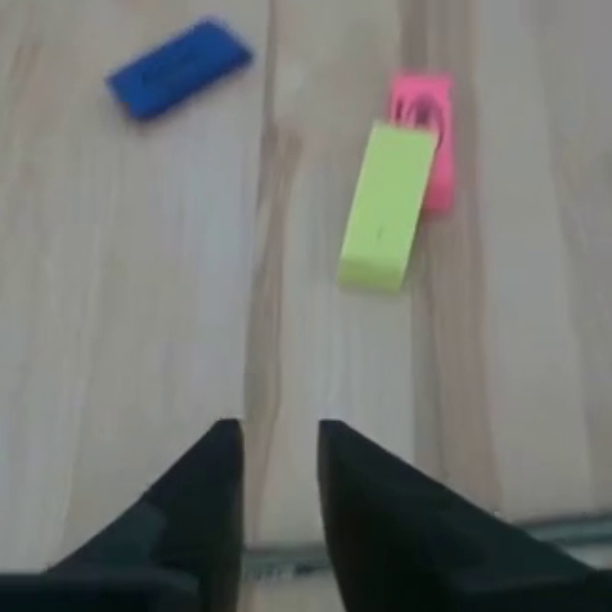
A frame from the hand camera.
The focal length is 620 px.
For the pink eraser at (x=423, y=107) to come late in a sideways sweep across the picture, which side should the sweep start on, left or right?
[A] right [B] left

[B]

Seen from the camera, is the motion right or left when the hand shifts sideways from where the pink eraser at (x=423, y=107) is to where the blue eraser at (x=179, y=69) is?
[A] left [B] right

[A]

